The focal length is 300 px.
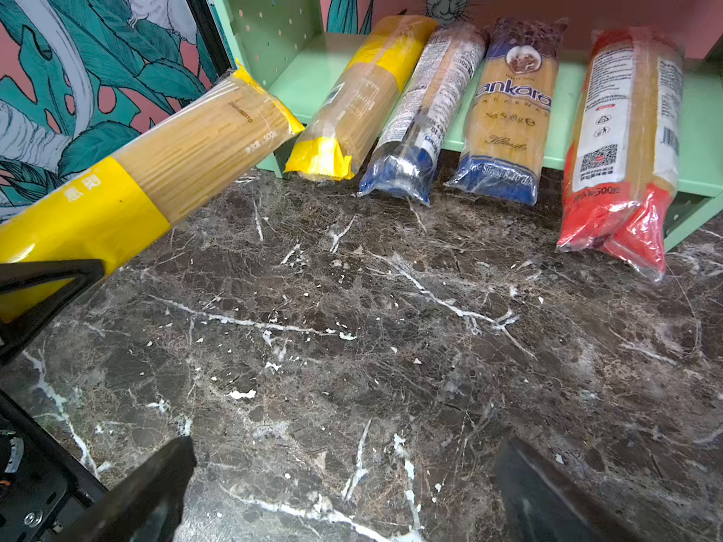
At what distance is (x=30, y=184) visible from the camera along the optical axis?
0.50 m

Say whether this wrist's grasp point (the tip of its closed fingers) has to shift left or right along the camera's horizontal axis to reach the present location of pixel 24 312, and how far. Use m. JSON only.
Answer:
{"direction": "left", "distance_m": 0.217}

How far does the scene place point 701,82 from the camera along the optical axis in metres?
0.35

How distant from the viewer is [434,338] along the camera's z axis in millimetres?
357

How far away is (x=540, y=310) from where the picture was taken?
14.43 inches

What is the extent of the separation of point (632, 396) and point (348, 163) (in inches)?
13.97

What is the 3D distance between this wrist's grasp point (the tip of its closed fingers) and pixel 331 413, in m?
0.25

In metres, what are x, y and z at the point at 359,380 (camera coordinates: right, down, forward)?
(-0.003, 0.116, 0.338)

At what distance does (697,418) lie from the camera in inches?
11.87

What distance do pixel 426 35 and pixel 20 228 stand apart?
1.532ft

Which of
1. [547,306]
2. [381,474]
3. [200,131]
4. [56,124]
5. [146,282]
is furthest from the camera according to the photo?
[56,124]

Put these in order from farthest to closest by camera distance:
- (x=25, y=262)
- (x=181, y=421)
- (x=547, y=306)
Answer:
(x=547, y=306) > (x=181, y=421) > (x=25, y=262)

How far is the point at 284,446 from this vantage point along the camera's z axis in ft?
1.01

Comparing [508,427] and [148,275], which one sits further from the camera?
[148,275]

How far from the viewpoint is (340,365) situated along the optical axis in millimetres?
348

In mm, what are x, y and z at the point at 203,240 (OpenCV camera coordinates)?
(-248, -44, 460)

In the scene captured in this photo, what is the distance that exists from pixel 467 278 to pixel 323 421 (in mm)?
236

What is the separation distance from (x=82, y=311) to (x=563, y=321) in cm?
63.3

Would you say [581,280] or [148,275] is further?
[148,275]

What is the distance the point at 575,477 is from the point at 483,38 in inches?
18.08

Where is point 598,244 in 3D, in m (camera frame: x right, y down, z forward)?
(0.189, -0.019, 0.257)

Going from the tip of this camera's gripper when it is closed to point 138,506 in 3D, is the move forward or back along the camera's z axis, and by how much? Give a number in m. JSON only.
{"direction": "back", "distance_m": 0.027}

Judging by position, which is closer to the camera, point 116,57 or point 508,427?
point 508,427

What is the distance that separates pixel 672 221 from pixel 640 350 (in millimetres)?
128

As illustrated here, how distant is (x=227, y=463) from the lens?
30.3 cm

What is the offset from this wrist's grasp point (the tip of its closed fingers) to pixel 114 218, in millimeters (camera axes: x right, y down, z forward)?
(-169, -88, 114)

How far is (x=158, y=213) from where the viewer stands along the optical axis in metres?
0.23
